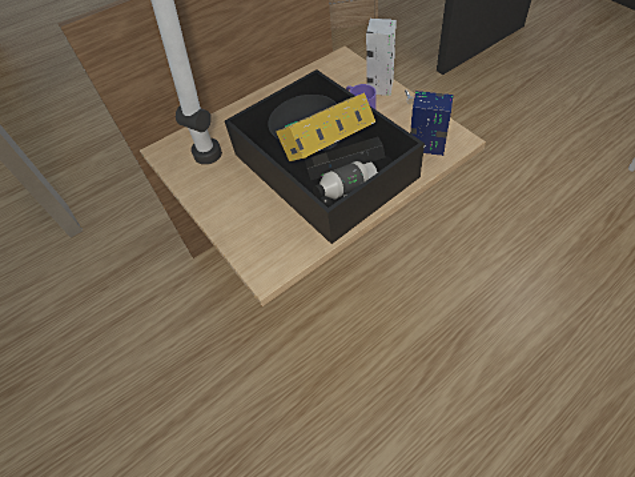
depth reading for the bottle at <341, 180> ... 107.5 centimetres.
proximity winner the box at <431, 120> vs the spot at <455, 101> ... The box at <431, 120>.
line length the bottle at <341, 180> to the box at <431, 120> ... 28.1 centimetres.
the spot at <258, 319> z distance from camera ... 172.4 centimetres.
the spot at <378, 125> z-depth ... 117.8 centimetres.
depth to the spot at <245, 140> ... 114.3 centimetres.
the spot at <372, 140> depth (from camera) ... 116.4 centimetres.
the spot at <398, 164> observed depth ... 106.4 centimetres.
